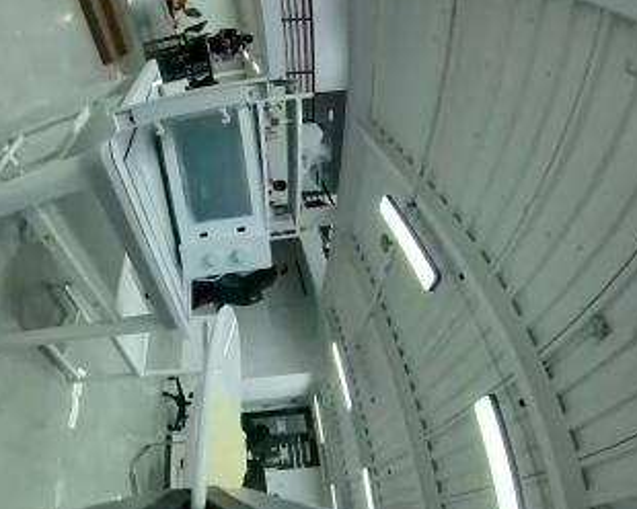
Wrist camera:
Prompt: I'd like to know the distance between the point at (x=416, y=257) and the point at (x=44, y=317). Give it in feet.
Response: 9.0

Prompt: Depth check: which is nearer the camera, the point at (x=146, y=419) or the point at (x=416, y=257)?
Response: point at (x=146, y=419)

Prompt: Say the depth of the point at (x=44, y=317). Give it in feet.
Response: 3.2

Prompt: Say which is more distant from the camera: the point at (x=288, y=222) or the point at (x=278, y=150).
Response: point at (x=288, y=222)

